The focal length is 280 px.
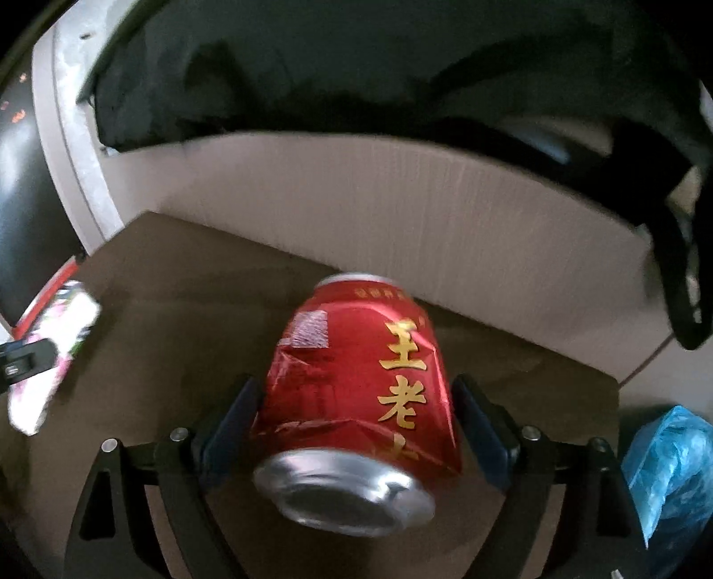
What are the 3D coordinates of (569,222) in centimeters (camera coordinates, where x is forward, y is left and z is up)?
(10.0, -10.6, 3.9)

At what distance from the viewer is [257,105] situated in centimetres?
12.9

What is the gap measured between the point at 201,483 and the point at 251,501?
0.210ft

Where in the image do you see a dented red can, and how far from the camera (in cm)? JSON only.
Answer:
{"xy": [357, 379], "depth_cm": 8.7}

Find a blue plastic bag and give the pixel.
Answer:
(669, 472)

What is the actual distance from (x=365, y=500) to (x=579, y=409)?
0.152 meters

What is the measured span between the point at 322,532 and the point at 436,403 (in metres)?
0.080

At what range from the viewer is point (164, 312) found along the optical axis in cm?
17.8

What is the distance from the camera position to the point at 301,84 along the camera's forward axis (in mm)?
107

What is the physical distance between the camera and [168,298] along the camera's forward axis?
18.8cm

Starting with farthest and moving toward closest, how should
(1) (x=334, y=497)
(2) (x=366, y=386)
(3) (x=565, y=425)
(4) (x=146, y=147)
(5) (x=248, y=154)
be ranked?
1. (4) (x=146, y=147)
2. (5) (x=248, y=154)
3. (3) (x=565, y=425)
4. (2) (x=366, y=386)
5. (1) (x=334, y=497)

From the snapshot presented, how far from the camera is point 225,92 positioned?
4.88 inches

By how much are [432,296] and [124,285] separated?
0.923 ft

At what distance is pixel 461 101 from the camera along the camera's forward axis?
89mm

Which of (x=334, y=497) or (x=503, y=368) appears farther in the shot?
(x=503, y=368)

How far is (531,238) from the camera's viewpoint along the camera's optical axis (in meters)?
0.118

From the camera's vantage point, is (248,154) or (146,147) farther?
(146,147)

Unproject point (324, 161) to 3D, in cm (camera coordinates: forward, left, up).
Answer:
(15.2, 1.9, 8.6)

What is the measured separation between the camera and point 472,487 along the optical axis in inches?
3.99
